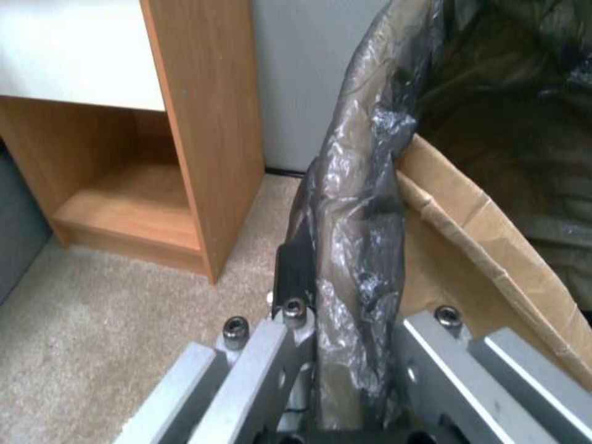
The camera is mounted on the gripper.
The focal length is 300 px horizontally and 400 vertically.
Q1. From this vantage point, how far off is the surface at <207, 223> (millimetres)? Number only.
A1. 501

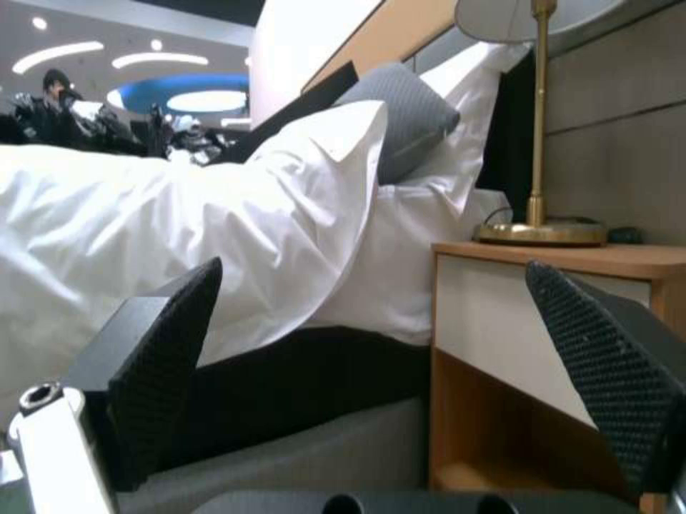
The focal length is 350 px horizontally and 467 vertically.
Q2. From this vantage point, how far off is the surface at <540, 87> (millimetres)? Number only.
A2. 600

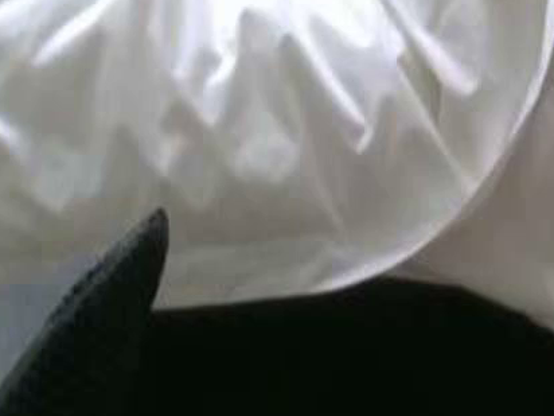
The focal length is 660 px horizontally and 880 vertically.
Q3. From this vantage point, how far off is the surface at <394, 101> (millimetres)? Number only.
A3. 490

